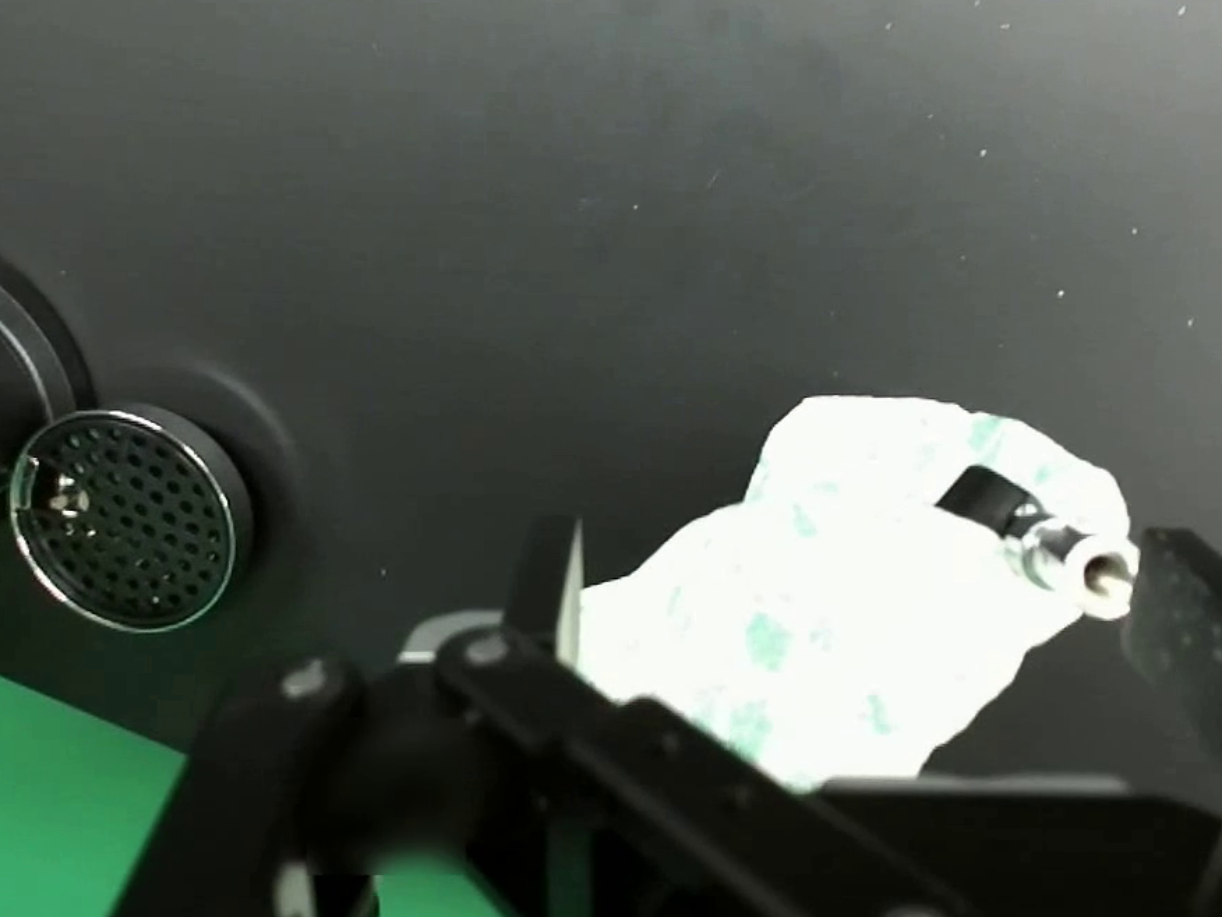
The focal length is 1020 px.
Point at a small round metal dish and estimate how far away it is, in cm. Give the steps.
Location: (131, 518)
Edges: (17, 459), (239, 570)
Apparent size = sqrt((239 - 17)^2 + (570 - 459)^2) = 248 px
True size: about 9.3 cm
Distance from the camera = focal length * true size / apparent size = 1020 * 9.3 / 248 = 38.2 cm
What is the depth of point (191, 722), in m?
0.455
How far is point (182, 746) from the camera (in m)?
0.461
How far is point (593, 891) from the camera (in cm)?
10.0
